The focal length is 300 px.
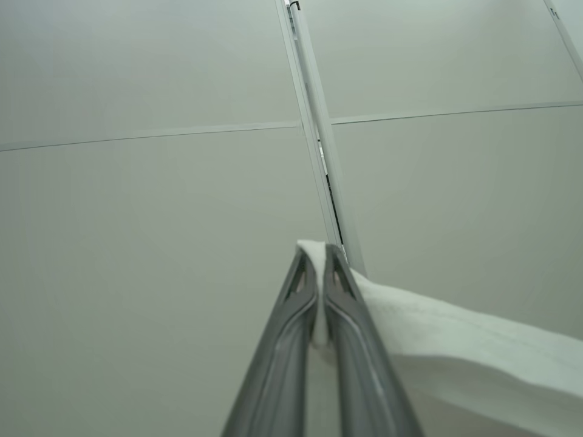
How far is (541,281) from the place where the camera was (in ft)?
1.784

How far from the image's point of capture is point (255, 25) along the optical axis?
2.364ft

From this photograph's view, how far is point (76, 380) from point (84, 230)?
24.3 cm

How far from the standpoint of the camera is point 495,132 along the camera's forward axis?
2.129 feet

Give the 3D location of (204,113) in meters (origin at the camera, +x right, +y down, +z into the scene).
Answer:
(-0.175, -0.216, 0.641)

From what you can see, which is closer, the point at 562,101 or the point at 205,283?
the point at 205,283

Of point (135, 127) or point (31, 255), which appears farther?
point (135, 127)

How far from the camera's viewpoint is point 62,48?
667 millimetres

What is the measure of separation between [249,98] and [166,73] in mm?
185

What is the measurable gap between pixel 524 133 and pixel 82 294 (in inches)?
38.14

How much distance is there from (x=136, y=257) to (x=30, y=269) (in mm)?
167

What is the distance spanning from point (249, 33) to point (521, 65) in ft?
2.295

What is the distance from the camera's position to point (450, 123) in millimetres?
654

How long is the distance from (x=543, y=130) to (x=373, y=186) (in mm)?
473

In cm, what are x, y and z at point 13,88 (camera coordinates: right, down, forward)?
(-54.6, -25.5, 62.5)

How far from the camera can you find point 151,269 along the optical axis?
0.533m

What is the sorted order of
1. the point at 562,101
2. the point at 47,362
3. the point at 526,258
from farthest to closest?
1. the point at 562,101
2. the point at 526,258
3. the point at 47,362

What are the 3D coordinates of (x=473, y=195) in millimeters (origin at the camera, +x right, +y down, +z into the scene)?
(393, -50, 599)

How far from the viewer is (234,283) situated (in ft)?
1.750

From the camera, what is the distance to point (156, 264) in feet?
1.761

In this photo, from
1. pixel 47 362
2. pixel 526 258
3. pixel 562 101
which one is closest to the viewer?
pixel 47 362

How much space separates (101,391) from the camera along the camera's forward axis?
0.466 metres
